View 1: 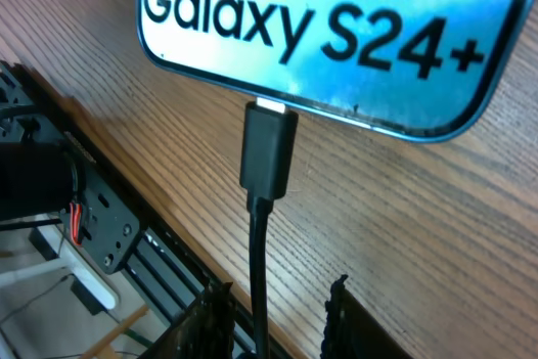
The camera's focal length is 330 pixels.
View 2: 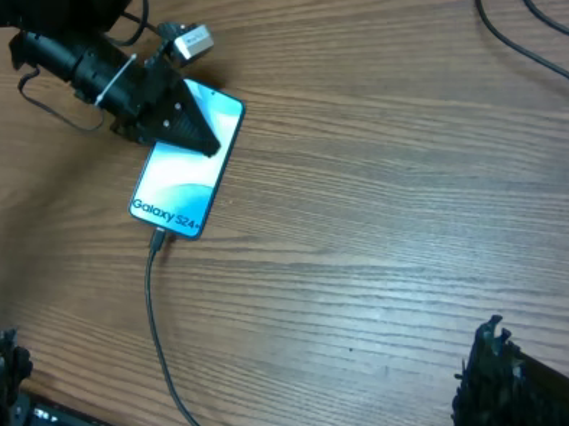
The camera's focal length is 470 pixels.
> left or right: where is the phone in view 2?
left
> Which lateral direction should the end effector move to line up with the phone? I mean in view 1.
right
